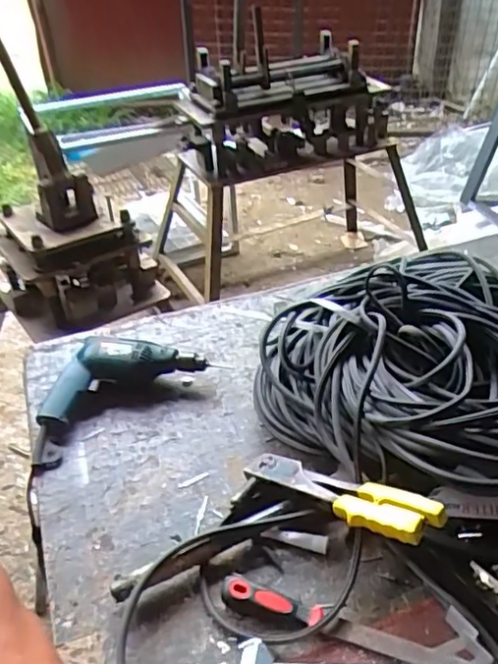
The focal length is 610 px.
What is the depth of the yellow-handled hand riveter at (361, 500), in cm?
67.8
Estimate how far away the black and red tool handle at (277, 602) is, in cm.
63.2
